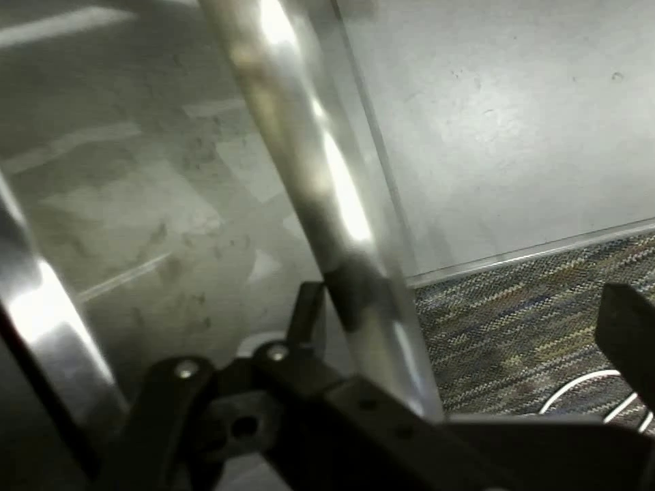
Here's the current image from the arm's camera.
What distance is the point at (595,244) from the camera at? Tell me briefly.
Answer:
The point at (595,244) sits 91 cm from the camera.
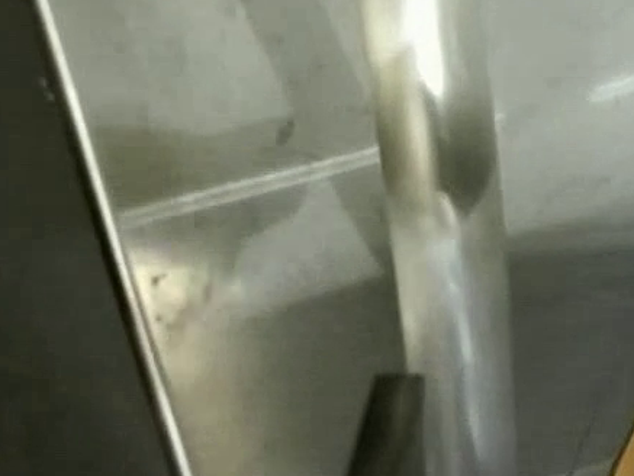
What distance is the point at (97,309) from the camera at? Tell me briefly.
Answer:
The point at (97,309) sits 21 cm from the camera.
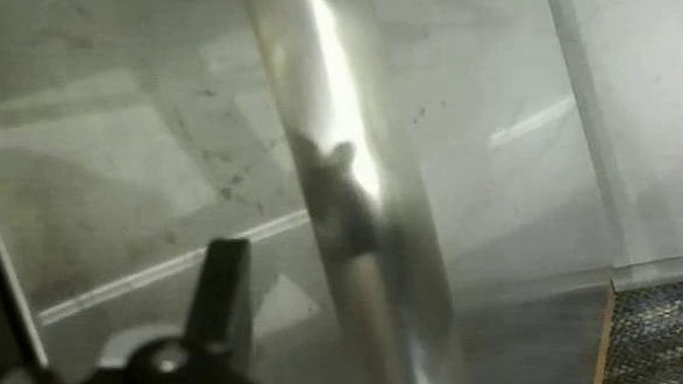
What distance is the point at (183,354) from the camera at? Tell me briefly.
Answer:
The point at (183,354) sits 12 cm from the camera.
